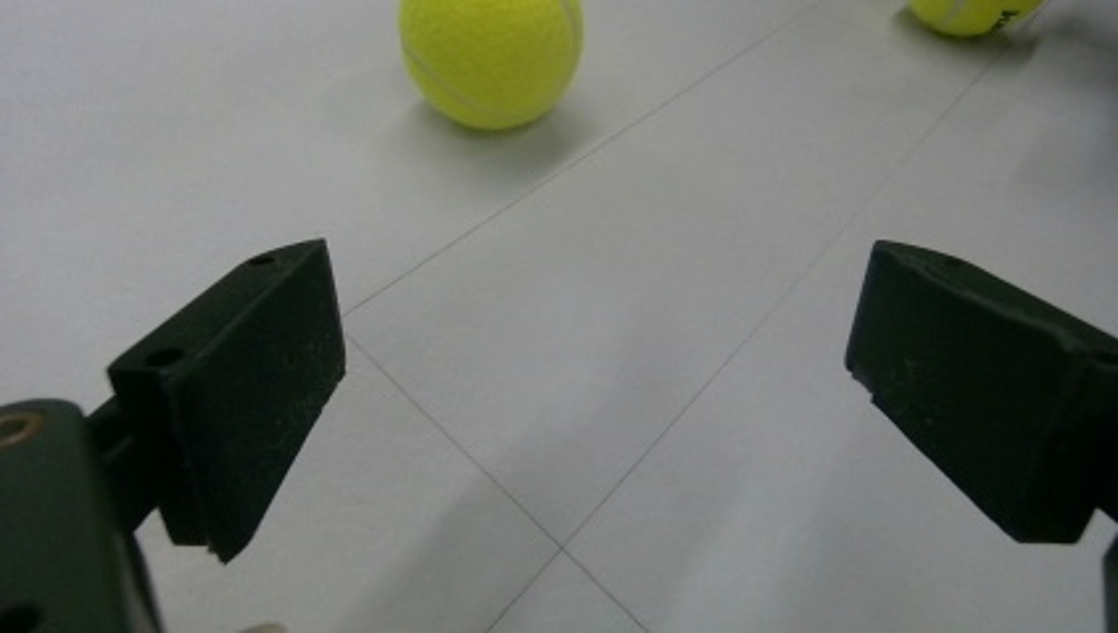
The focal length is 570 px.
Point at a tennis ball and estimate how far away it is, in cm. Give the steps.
Position in the image: (491, 48)
Endpoints: (407, 64), (576, 64)
Span in pixels = 576 - 407 = 169 px
True span: about 5.9 cm
Distance from the camera = focal length * true span / span in pixels = 570 * 5.9 / 169 = 19.9 cm
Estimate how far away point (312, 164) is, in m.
0.21
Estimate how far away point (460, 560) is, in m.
0.13
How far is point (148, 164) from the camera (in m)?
0.20
